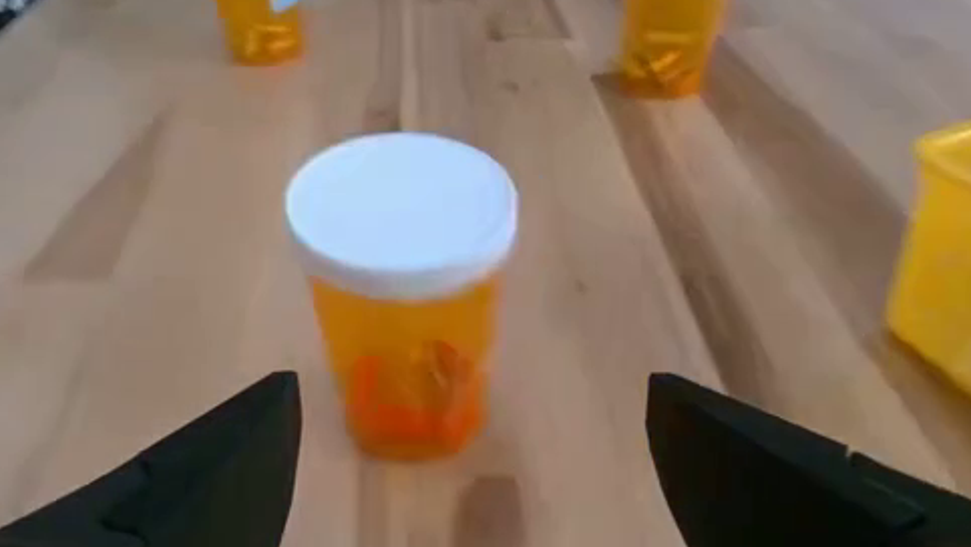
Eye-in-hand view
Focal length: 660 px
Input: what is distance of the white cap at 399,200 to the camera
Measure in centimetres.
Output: around 12.5 cm
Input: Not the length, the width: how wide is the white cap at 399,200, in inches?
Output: around 1.7 in
